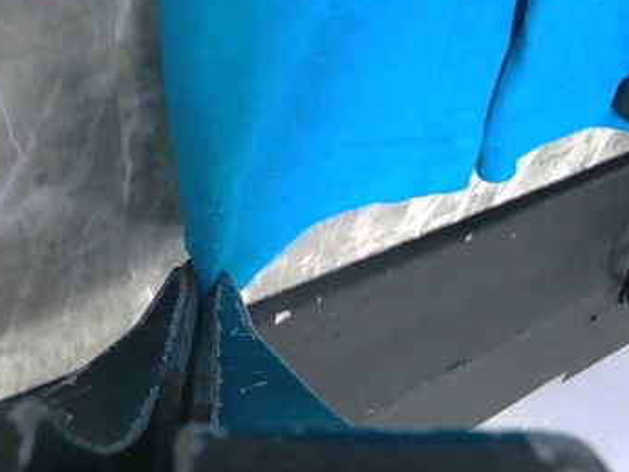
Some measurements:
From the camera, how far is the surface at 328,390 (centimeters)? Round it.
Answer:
I'd estimate 24 cm.
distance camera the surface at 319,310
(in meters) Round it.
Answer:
Its depth is about 0.22 m.
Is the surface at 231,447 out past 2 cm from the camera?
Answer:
yes
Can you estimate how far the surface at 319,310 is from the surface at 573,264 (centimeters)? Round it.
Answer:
Roughly 15 cm.
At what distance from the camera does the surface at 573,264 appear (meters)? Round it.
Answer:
Approximately 0.32 m.
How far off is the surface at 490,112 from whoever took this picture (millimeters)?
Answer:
I'd estimate 219 mm.
